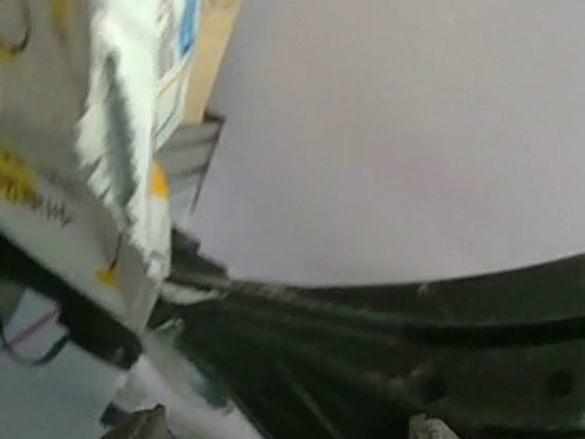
distance camera to point column 450, row 323: 24.2 centimetres.
point column 266, row 287 depth: 25.4 centimetres.
point column 475, row 30 range from camera: 75.7 centimetres.
point column 456, row 15 observed depth: 76.0 centimetres.
point column 223, row 92 depth from viewpoint: 84.0 centimetres.
point column 475, row 22 depth (from camera): 75.6 centimetres.
